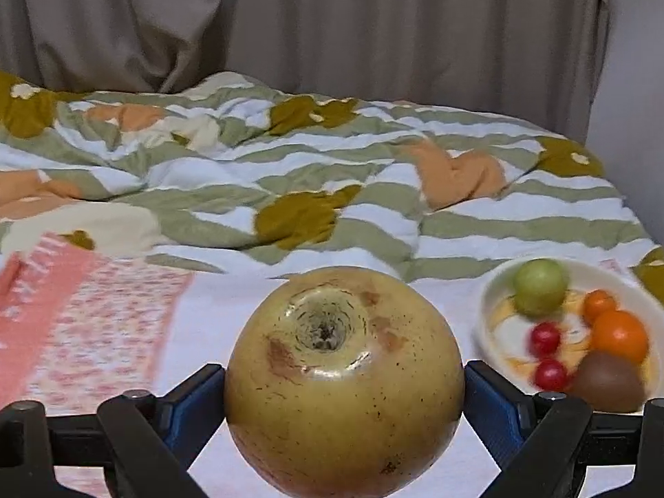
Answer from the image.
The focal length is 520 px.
The arm must reach the yellow apple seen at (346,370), starting from the orange seen at (618,333); which direction across the image is that, right or left?

left

Moving the orange seen at (618,333) which way, left or right, would make it less off-centre in the picture?

left

If a sonar at the camera pinged, whose echo would come back first, the orange seen at (618,333) or the yellow apple?

the yellow apple

